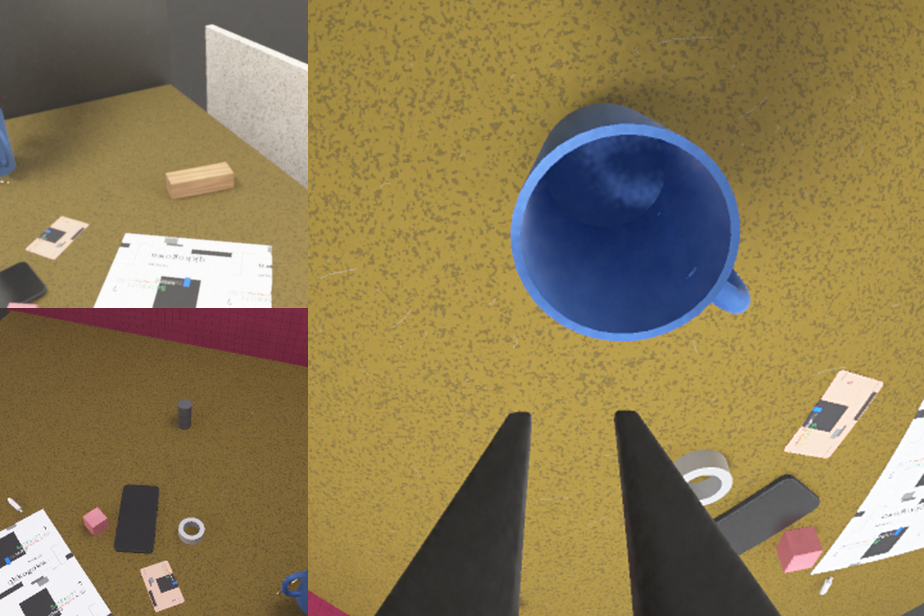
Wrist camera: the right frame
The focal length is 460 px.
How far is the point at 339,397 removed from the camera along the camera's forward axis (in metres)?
0.296

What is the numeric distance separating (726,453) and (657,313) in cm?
23.4

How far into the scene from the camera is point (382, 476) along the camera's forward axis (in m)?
0.340

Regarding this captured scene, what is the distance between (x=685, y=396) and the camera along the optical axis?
1.030 ft

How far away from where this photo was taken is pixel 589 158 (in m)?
0.228

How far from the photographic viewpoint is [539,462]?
1.105 ft

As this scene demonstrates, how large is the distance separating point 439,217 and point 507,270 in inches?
1.99

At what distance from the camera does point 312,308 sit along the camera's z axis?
0.259m

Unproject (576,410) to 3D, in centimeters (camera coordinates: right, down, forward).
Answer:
(-2.7, 7.1, 31.3)

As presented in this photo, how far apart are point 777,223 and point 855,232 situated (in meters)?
0.058

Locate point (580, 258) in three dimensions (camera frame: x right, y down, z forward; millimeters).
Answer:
(-15, -22, 198)

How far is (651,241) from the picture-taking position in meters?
0.210

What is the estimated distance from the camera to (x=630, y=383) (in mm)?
305

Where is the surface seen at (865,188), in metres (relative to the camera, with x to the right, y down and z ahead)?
(0.157, -0.073, 0.251)

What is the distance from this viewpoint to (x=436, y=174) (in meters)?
0.228
